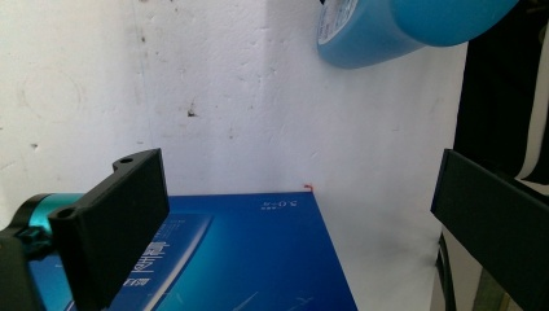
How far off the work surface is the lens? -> 264 mm.
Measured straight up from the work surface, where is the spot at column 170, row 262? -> 108 mm.
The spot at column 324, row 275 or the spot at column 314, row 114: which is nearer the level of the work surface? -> The spot at column 314, row 114.
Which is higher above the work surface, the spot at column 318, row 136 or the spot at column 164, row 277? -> The spot at column 164, row 277.
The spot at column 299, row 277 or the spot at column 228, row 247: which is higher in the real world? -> The spot at column 299, row 277.
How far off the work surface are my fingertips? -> 157 mm.
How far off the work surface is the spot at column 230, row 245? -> 91 mm.
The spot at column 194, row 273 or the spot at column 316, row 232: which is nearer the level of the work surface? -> The spot at column 316, row 232.
